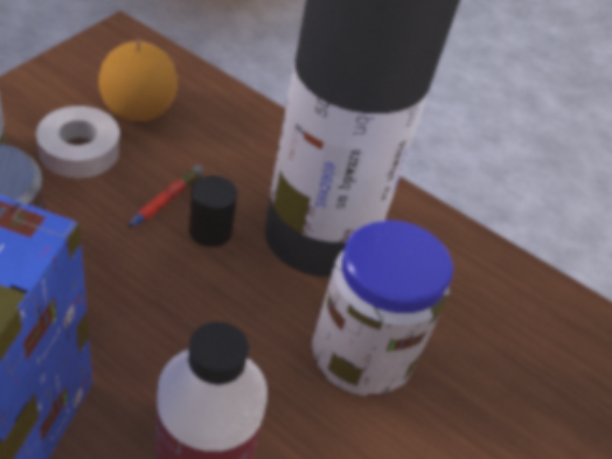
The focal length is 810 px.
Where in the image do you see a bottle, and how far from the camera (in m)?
[208,420], 0.407 m

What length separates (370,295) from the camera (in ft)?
1.598

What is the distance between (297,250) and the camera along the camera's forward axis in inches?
24.10

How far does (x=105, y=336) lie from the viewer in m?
0.555

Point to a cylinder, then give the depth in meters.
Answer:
(211, 211), 0.599 meters

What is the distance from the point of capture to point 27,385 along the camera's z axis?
0.411 m

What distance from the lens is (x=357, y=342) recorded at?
51.4 cm

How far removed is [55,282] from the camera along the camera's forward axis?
407mm

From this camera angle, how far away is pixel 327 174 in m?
0.554

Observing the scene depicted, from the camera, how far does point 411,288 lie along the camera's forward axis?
0.489 metres
